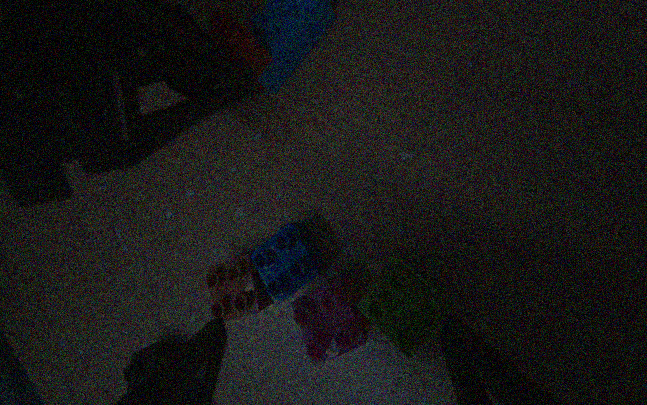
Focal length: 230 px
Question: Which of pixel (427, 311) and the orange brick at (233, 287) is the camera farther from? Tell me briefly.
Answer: The orange brick at (233, 287) lies farther out.

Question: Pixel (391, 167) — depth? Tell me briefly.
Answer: It's roughly 13.2 centimetres from the lens.

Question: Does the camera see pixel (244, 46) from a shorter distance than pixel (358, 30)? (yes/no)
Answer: Yes.

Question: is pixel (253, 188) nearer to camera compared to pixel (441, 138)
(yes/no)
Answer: No.

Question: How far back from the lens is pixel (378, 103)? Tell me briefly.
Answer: Looks like 13.8 centimetres.

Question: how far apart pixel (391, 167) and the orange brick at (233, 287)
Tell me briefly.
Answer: About 11.4 centimetres, straight-line.

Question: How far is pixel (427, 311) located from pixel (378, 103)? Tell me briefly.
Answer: About 10.9 centimetres.

